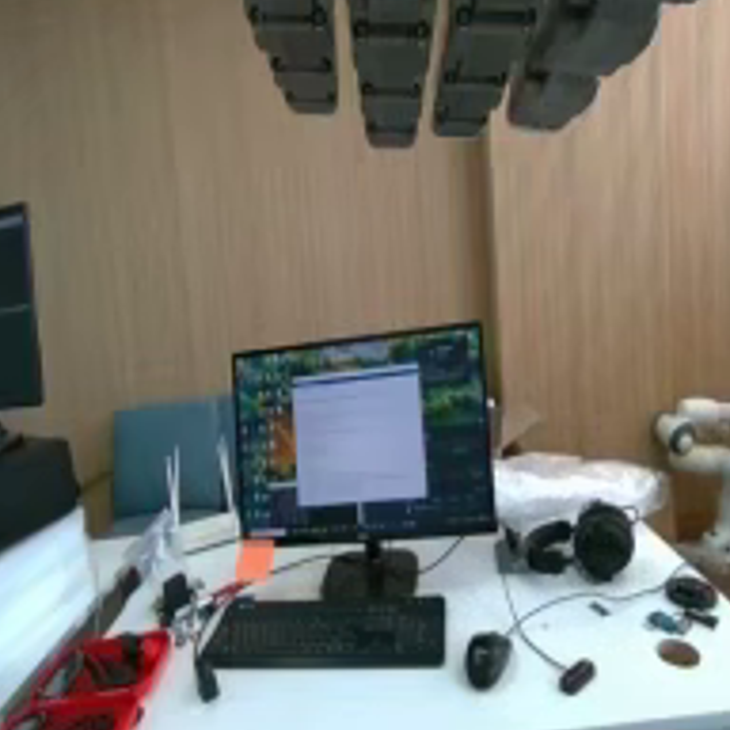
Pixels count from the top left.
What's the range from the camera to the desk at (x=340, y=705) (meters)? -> 0.83m.
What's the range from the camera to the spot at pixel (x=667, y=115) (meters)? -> 2.47m.
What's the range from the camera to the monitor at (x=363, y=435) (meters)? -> 1.10m.
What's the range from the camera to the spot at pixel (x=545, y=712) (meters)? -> 0.76m.
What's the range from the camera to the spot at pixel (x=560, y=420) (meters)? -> 2.56m.
